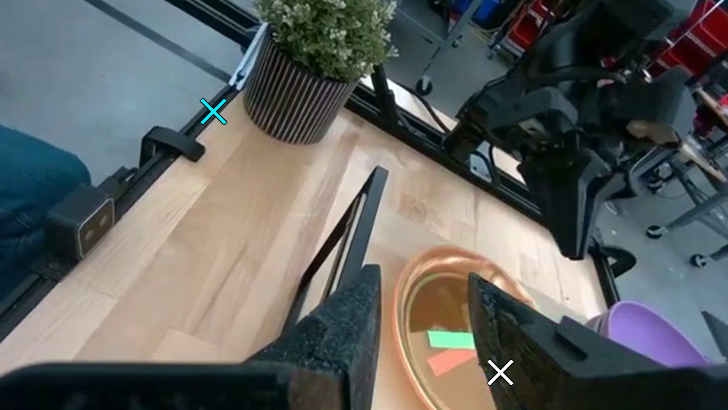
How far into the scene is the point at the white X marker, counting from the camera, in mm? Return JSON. {"value_mm": 81}
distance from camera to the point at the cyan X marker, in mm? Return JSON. {"value_mm": 530}
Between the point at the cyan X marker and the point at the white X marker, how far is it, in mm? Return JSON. {"value_mm": 524}
